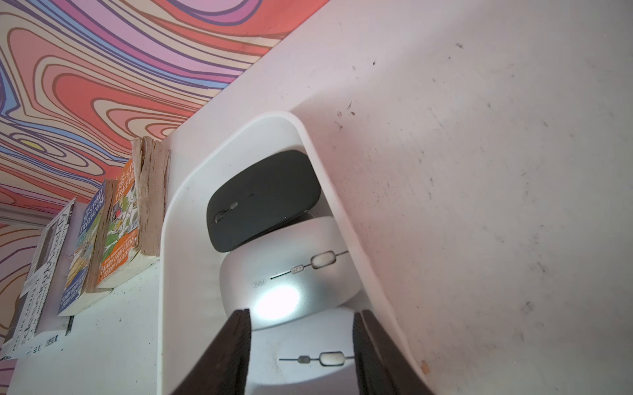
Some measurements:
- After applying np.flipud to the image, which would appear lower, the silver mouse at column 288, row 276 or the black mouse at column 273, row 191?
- the black mouse
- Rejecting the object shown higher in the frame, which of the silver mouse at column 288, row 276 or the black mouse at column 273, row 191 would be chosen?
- the silver mouse
